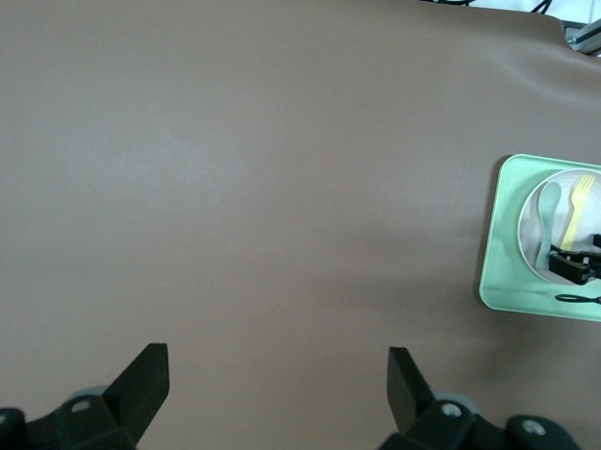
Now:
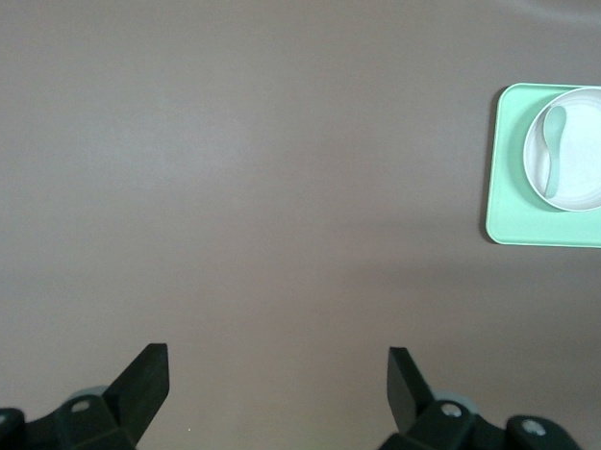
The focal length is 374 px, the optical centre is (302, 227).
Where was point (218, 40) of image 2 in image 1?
[229, 79]
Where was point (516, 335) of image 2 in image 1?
[500, 400]
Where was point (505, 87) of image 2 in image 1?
[507, 156]
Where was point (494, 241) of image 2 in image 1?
[486, 306]
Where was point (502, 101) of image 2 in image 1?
[504, 169]
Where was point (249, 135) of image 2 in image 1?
[251, 177]
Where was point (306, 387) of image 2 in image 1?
[284, 442]
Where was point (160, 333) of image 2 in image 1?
hidden
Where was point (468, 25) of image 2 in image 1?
[476, 93]
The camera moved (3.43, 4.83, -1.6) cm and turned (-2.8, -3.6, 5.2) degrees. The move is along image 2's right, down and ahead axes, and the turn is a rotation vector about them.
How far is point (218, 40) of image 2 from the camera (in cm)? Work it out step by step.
Same point in image 1: (229, 79)
Lens distortion: small
Without the rotation = (229, 79) rotated by (2.8, 3.6, -5.2) degrees = (238, 66)
Disparity in y = 66 - 40 = 26 px
Pixels from centre = 66 - 227 = -161 px
Depth = (focal length * move down - pixels from centre * move ahead) / disparity = (374 * 4.83 - (-161) * (-1.6)) / 26 = (1806.42 - 257.6) / 26 = 1548.82 / 26 = 59.6 cm
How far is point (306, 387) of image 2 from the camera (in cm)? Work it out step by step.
Same point in image 1: (284, 442)
Lens distortion: small
Without the rotation = (284, 442) rotated by (2.8, 3.6, -5.2) degrees = (326, 418)
Disparity in y = 418 - 387 = 31 px
Pixels from centre = 418 - 227 = 191 px
Depth = (focal length * move down - pixels from centre * move ahead) / disparity = (374 * 4.83 - 191 * (-1.6)) / 31 = (1806.42 - (-305.6)) / 31 = 2112.02 / 31 = 68.1 cm
